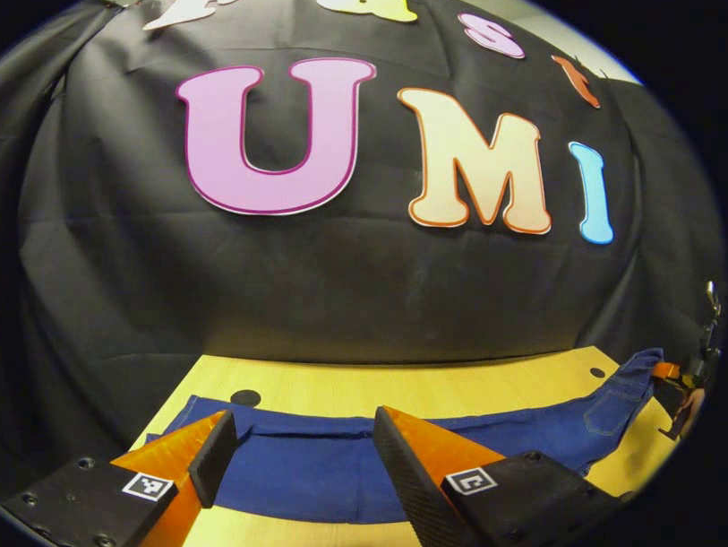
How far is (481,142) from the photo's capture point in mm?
414

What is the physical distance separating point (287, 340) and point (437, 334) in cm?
28.8

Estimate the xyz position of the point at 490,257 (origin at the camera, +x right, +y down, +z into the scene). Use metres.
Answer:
(0.232, -0.035, 0.488)

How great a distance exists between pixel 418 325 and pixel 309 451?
0.313 meters

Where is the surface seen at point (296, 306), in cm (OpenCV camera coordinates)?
(-11.4, 6.4, 47.8)

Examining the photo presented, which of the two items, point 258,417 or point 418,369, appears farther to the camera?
point 418,369

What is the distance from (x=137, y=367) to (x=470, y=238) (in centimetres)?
76.8

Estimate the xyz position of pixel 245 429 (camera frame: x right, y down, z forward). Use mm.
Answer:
(-167, 269, 344)

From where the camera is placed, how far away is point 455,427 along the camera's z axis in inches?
15.18

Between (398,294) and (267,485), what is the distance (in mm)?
393

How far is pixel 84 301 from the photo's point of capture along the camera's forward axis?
0.398m

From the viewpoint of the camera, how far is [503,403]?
0.459 metres

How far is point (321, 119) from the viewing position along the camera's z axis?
36.8 centimetres

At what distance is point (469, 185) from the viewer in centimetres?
43.8

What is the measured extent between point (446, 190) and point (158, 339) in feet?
2.079

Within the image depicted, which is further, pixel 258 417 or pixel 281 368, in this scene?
pixel 281 368

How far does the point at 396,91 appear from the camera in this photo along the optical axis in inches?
14.44

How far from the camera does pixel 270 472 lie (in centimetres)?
27.8

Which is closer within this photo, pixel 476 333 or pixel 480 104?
pixel 480 104

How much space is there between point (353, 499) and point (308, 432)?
0.140 m

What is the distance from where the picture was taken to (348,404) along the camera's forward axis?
0.446 metres
